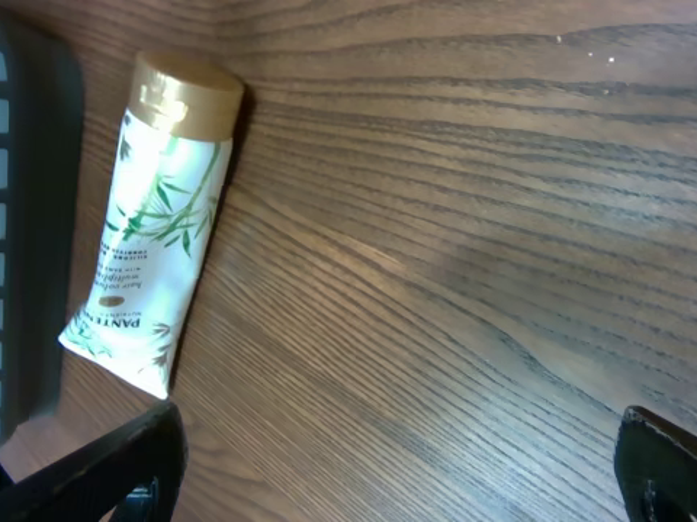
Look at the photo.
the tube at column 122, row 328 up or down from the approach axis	down
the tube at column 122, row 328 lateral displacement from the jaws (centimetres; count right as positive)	-16
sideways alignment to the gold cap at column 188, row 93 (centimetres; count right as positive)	-9
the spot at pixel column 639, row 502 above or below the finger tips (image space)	below
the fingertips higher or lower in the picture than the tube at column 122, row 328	lower
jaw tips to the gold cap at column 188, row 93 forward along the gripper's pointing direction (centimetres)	14
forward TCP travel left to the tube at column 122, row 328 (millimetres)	151
